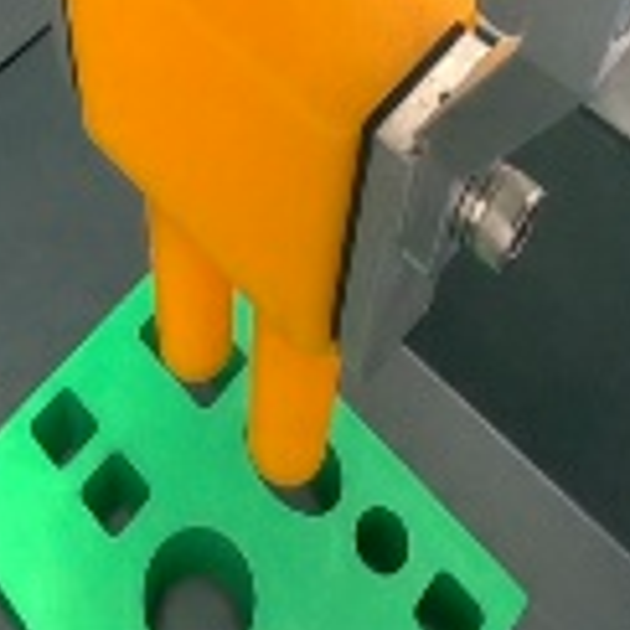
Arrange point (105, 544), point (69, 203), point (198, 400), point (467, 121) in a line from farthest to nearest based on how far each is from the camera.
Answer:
point (69, 203) → point (198, 400) → point (105, 544) → point (467, 121)

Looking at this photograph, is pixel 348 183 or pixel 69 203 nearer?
pixel 348 183

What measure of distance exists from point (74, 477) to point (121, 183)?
19.4 cm

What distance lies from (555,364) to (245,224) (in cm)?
34.1

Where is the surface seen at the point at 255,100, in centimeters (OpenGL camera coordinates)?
(-0.9, 2.4, -12.2)

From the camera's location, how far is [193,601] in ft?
1.366

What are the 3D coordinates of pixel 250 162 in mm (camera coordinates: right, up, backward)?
(-11, 19, -131)

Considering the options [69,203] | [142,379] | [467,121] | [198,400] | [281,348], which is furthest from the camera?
[69,203]

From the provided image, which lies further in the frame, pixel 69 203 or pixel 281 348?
pixel 69 203

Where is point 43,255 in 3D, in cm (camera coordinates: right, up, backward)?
(-17.4, 2.9, -49.9)

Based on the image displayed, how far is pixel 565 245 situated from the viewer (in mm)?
420

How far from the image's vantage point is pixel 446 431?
1.602 feet

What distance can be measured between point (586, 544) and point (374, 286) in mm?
382

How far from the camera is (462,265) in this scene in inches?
18.19

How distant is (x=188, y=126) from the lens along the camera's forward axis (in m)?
0.139

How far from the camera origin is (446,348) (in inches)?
19.35

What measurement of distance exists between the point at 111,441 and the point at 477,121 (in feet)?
1.050

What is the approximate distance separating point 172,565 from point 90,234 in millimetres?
186

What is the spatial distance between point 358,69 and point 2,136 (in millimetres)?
477

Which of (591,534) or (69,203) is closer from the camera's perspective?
(591,534)

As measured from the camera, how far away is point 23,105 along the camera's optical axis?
549 millimetres

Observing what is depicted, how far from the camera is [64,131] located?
545 mm

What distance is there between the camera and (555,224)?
0.418 metres
